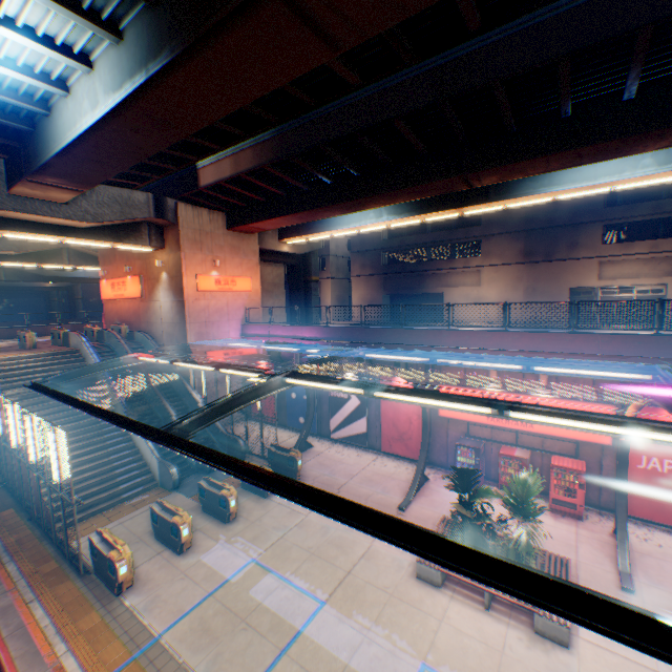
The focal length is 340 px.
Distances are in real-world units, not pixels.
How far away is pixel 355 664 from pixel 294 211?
19.6 m

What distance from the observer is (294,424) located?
2261 centimetres

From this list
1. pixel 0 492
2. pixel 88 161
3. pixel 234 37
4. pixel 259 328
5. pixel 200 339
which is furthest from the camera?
pixel 259 328

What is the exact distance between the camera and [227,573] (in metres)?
10.9

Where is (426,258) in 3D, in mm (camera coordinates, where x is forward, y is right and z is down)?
(37531, 10145, -8620)

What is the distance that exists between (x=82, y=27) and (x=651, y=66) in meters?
16.0

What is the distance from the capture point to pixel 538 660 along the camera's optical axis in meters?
8.02

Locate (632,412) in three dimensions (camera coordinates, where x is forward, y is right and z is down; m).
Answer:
(10.39, 9.17, 2.35)

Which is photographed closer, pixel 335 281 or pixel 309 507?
pixel 309 507

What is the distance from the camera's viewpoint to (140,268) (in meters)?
24.3

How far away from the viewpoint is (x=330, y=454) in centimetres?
1919

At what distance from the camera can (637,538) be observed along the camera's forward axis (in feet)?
39.1

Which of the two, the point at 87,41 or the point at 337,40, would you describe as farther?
the point at 87,41

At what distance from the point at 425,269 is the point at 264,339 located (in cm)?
2595

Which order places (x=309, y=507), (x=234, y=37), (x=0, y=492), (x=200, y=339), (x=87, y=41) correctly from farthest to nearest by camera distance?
(x=200, y=339), (x=0, y=492), (x=87, y=41), (x=234, y=37), (x=309, y=507)

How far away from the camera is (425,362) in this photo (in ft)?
32.3

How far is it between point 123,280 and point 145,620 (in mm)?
22931

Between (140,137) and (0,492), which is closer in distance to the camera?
(140,137)

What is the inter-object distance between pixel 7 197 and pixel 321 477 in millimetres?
19093

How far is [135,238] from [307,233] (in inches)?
464

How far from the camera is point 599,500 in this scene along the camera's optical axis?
13422 mm

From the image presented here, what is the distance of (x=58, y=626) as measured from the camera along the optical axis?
9.27 metres

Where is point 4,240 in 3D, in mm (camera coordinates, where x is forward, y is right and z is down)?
(24844, -24494, -7026)
